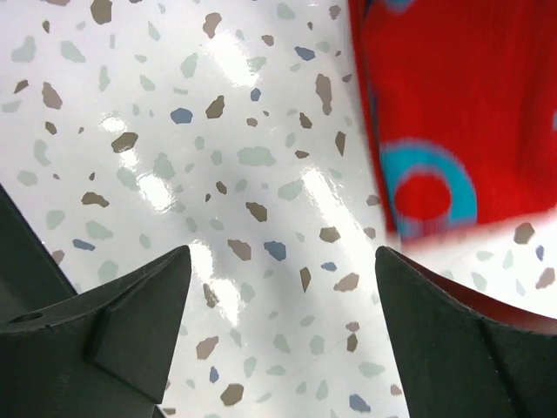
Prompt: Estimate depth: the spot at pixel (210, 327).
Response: approximately 10.0 inches

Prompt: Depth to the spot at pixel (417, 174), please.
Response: approximately 9.8 inches

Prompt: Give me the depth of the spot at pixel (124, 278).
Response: approximately 4.1 inches

